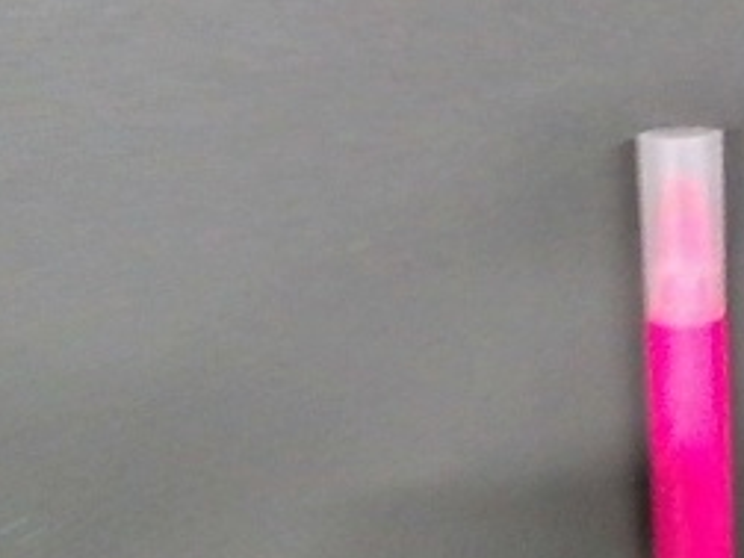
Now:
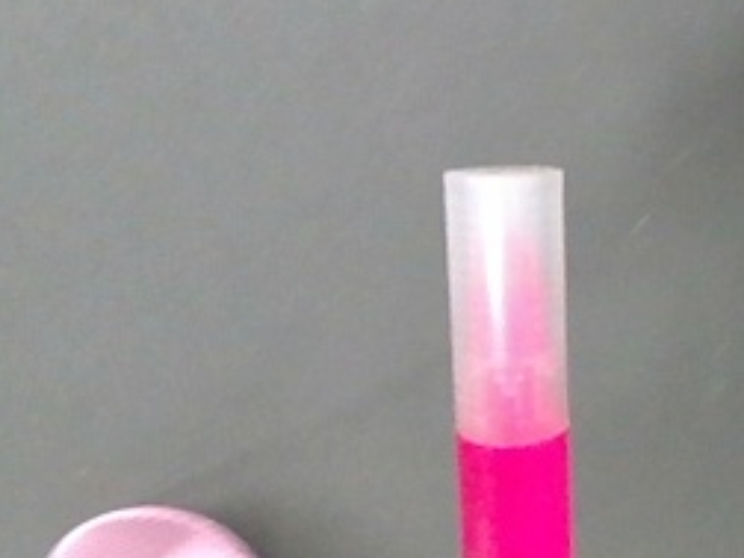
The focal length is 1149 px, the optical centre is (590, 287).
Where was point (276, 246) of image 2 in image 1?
out of view
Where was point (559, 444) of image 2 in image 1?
moved
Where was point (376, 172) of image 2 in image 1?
out of view
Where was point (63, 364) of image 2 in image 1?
out of view
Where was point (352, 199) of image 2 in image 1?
out of view
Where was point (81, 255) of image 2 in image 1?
out of view
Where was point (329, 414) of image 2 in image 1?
out of view
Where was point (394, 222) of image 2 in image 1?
out of view
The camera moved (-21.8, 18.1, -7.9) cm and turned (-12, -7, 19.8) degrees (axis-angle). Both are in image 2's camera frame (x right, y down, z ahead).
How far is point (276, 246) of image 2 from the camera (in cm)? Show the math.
Match in image 1: out of view, so can't triangulate
Depth: about 38.2 cm
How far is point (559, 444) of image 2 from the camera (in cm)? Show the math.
Match in image 1: it moved, so can't triangulate
Depth: about 14.4 cm
